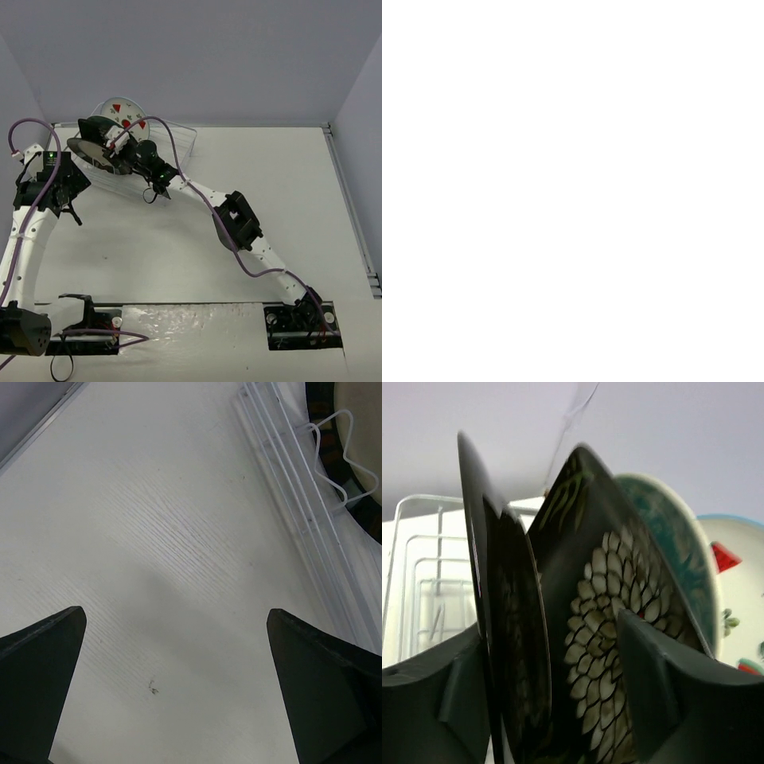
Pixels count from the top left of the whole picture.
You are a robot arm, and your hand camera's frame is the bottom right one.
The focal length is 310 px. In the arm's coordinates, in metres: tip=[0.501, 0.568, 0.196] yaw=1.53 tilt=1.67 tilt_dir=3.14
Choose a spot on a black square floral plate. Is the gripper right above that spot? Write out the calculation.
Black square floral plate: at (603, 597)
Going straight down, the gripper lands at: (495, 741)
Gap right in the image ~ 0.033 m
Gap up in the image ~ 0.036 m
Image right, in the arm's axes = (cos(yaw), sin(yaw)) = (cos(1.53), sin(1.53)) = (0.041, 0.999)
Image up, in the arm's axes = (-sin(yaw), cos(yaw)) = (-0.999, 0.041)
Move = gap right * image right + gap up * image up = 0.033 * (0.041, 0.999) + 0.036 * (-0.999, 0.041) = (-0.035, 0.034) m
New position = tip + move = (0.501, 0.568) + (-0.035, 0.034) = (0.466, 0.602) m
Length of the move = sqrt((-0.035)**2 + 0.034**2) = 0.049 m
Lined up (within 0.02 m)? 0.049 >= 0.02, so no
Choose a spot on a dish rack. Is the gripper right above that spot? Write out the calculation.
Dish rack: at (412, 566)
Going straight down, the gripper lands at: (495, 741)
Gap right in the image ~ -0.124 m
Gap up in the image ~ 0.167 m
Image right, in the arm's axes = (cos(yaw), sin(yaw)) = (cos(1.53), sin(1.53)) = (0.041, 0.999)
Image up, in the arm's axes = (-sin(yaw), cos(yaw)) = (-0.999, 0.041)
Move = gap right * image right + gap up * image up = -0.124 * (0.041, 0.999) + 0.167 * (-0.999, 0.041) = (-0.172, -0.117) m
New position = tip + move = (0.501, 0.568) + (-0.172, -0.117) = (0.329, 0.451) m
Length of the move = sqrt((-0.172)**2 + (-0.117)**2) = 0.208 m
Lined up (within 0.02 m)? 0.208 >= 0.02, so no
